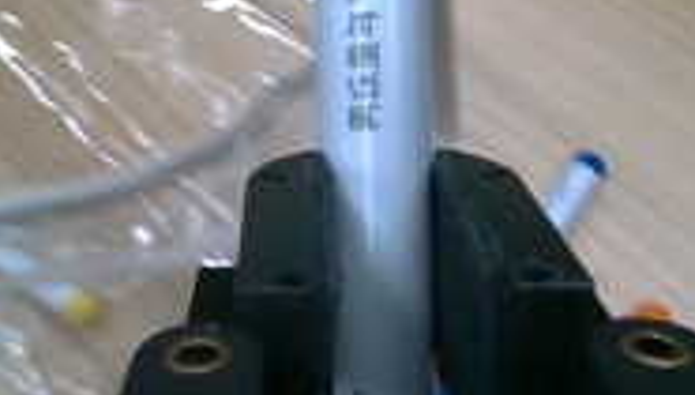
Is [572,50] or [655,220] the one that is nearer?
[655,220]

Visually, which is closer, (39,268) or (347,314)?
(347,314)

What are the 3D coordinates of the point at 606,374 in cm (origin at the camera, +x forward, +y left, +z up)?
(6.9, -2.1, -1.5)

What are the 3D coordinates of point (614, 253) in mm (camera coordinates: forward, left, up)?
(339, -108, -23)

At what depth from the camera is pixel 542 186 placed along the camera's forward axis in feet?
1.16

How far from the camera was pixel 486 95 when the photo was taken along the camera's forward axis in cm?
37.1

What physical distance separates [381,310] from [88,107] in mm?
303

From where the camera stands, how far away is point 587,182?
1.106ft

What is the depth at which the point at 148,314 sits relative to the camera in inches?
12.99

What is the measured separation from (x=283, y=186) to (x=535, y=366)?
0.118 ft

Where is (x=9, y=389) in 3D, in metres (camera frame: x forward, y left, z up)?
(0.318, 0.133, -0.075)

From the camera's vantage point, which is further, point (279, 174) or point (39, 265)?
point (39, 265)

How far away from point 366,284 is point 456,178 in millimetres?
17

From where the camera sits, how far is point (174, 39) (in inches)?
15.19

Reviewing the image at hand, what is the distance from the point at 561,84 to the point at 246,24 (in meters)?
0.15

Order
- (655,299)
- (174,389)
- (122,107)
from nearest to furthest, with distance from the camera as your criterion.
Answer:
(174,389) → (655,299) → (122,107)

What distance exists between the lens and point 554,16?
38.9 centimetres

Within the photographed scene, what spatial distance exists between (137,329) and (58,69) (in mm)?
136

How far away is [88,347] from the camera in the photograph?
0.33 m

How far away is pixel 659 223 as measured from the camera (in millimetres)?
344

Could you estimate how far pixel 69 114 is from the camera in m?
0.37

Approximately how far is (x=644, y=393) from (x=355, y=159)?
4.9 cm

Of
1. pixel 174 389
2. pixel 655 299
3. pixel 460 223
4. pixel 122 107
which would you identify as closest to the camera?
pixel 174 389
